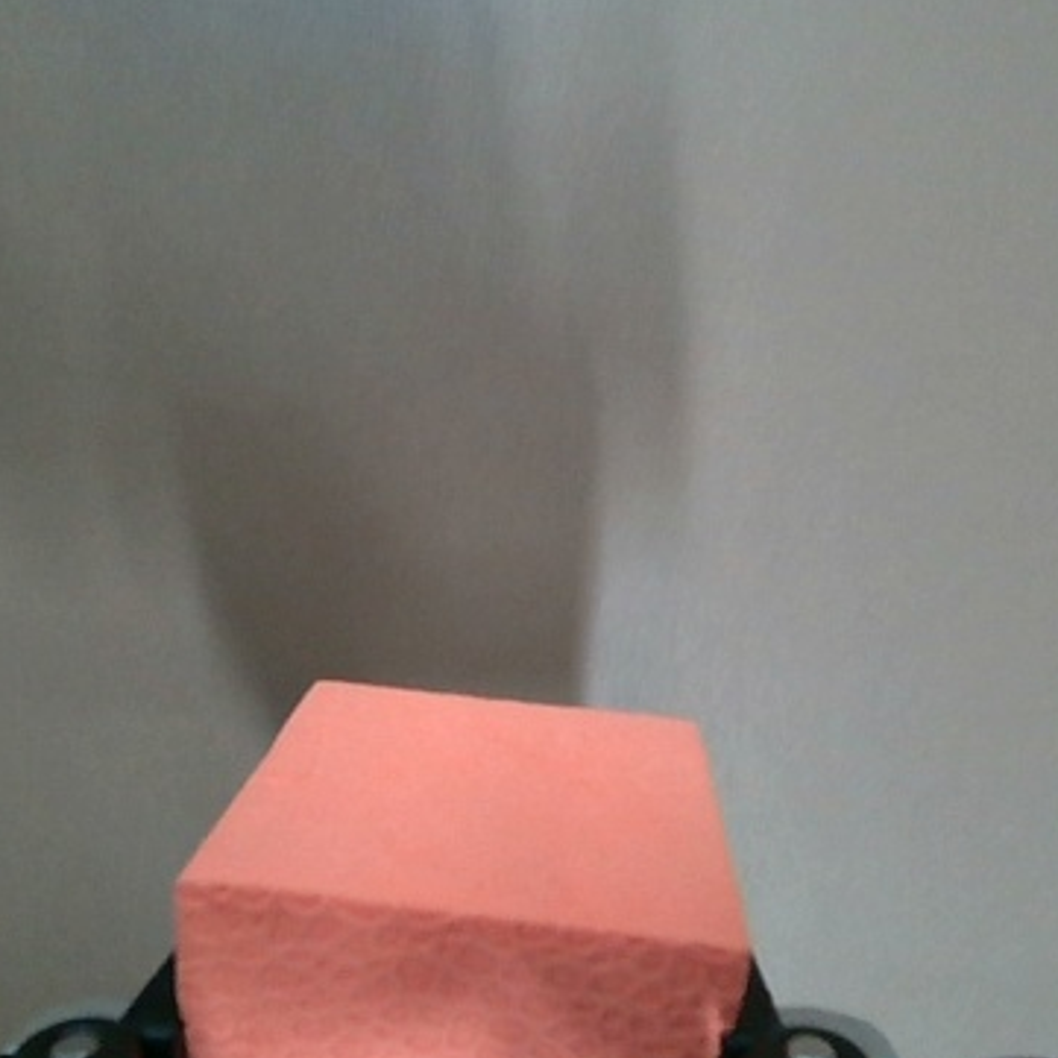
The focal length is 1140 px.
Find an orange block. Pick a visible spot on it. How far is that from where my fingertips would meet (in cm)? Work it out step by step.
Where the fingertips would meet: at (474, 981), depth ≈ 16.4 cm
Orange block: at (467, 951), depth ≈ 11.5 cm
Ahead = object depth - fingertip depth = 11.5 - 16.4 = -4.9 cm
Right of the fingertips ≈ 0.2 cm
Down from the fingertips ≈ -2.2 cm
Distance = √(ahead² + right² + down²) = √((-4.9)² + 0.2² + (-2.2)²) = 5.4 cm
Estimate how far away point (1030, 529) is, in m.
0.230
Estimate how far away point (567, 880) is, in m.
0.124
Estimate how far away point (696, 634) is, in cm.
23.1
